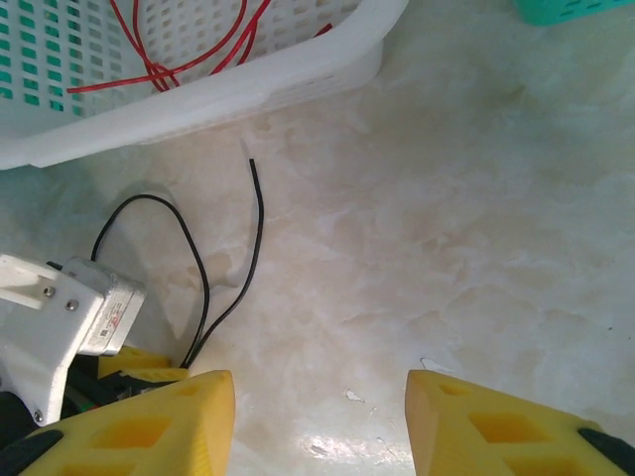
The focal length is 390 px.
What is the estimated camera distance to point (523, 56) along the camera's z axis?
0.673 ft

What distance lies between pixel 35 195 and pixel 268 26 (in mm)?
275

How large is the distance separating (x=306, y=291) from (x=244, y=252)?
5.3 centimetres

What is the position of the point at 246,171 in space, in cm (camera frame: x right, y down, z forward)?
(-4.9, -4.9, 27.1)

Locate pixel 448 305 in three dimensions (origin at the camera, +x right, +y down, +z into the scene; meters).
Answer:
(0.073, 0.035, 0.216)

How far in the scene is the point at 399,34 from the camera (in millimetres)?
232

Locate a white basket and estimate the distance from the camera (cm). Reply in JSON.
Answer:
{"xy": [299, 69], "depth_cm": 14.0}

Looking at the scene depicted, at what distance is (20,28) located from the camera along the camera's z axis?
9.71 inches

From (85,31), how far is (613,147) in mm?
342

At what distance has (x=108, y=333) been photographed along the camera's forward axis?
0.649 ft

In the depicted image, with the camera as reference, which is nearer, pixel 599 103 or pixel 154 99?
pixel 154 99

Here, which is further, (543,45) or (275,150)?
(275,150)

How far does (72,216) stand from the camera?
1.120ft

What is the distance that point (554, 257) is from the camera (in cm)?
19.7

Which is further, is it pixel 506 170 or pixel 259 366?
pixel 259 366

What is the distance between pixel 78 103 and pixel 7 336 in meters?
0.17

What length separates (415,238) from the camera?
0.737ft

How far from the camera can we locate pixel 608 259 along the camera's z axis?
0.616 feet

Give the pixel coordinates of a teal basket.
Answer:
[580, 7]
